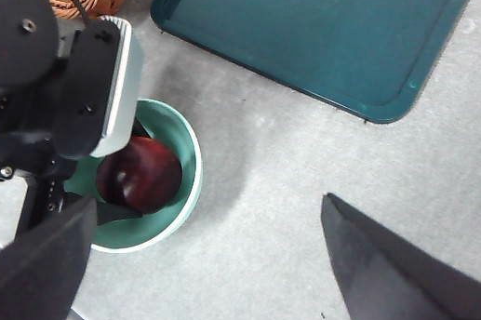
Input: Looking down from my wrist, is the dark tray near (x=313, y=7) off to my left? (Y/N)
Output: N
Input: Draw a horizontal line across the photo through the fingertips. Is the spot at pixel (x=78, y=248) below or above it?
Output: The spot at pixel (x=78, y=248) appears below the fingertips in the photo.
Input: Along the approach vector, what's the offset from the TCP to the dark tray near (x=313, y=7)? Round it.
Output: Close to 11 inches.
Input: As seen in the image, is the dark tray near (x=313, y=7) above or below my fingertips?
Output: The dark tray near (x=313, y=7) appears above the fingertips in the image.
